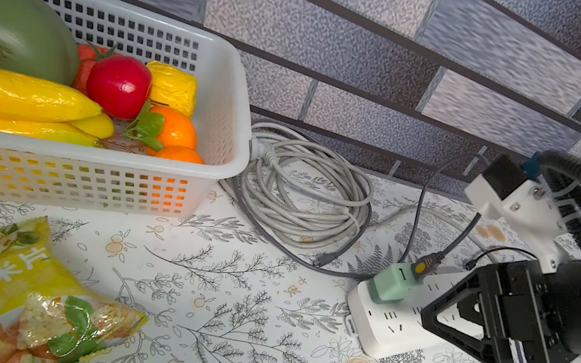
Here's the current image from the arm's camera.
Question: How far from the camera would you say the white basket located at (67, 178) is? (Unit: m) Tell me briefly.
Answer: The depth of the white basket located at (67, 178) is 0.309 metres.

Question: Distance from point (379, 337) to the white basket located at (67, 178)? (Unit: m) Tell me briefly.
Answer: The white basket located at (67, 178) and point (379, 337) sit about 0.311 metres from each other.

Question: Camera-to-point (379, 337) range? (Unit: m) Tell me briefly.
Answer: Point (379, 337) lies at roughly 0.325 metres from the camera.

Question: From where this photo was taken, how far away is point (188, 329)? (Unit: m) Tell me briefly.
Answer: Looking through the camera, point (188, 329) is about 0.310 metres away.

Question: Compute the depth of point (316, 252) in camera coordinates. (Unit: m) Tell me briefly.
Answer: The z-distance from the camera to point (316, 252) is 0.417 metres.

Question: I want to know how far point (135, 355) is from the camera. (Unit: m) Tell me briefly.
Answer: Point (135, 355) sits 0.284 metres from the camera.

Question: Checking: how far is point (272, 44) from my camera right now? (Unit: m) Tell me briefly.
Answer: The estimated depth of point (272, 44) from the camera is 0.493 metres.

